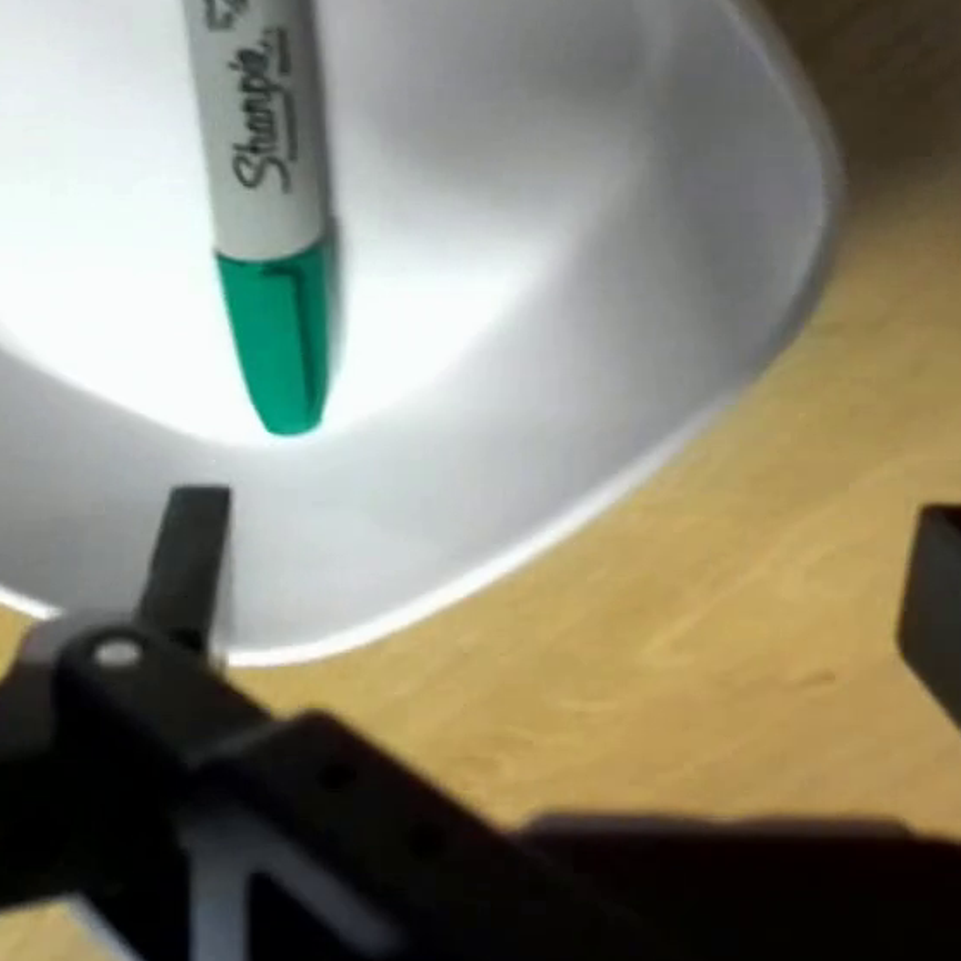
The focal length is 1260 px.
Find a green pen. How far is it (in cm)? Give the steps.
Location: (266, 124)
Edges: (199, 121), (321, 106)
Size in pixels = sqrt((321 - 199)^2 + (121 - 106)^2) = 123 px
Physical size ≈ 2.3 cm
Distance = focal length * physical size / size in pixels = 1260 * 2.3 / 123 = 23.6 cm
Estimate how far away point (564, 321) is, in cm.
24.5
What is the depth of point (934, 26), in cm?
23.3
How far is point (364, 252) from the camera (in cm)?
26.2
